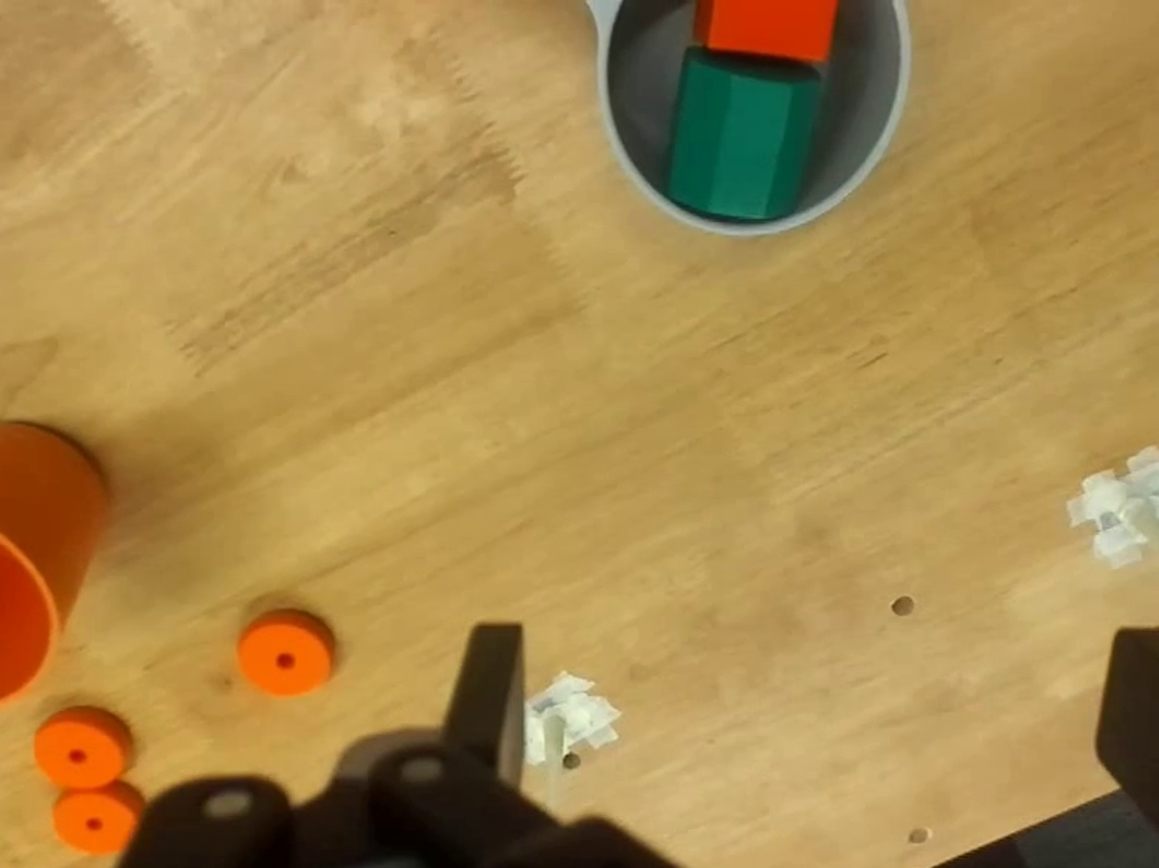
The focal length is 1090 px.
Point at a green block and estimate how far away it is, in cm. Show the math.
Location: (746, 98)
Opposite edges: (729, 218), (754, 58)
Apparent span = √((754 - 729)² + (218 - 58)²) = 162 px
Actual span ≈ 4.3 cm
Depth = focal length × actual span / apparent span = 1090 × 4.3 / 162 = 28.9 cm
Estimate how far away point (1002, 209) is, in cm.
37.8
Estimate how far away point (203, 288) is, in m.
0.372
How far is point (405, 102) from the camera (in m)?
0.348
